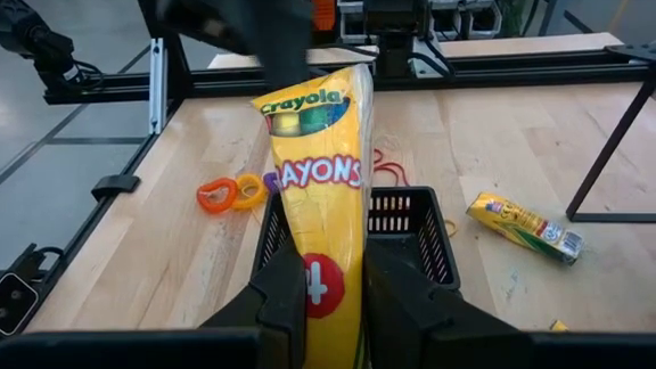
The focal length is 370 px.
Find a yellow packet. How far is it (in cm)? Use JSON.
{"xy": [517, 223], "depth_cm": 33.7}
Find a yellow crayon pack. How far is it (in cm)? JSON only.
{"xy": [318, 113], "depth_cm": 10.2}
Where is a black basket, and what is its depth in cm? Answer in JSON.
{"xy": [407, 227], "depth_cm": 36.4}
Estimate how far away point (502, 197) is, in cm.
35.6
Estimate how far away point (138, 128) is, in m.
2.197
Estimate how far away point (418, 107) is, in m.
0.543
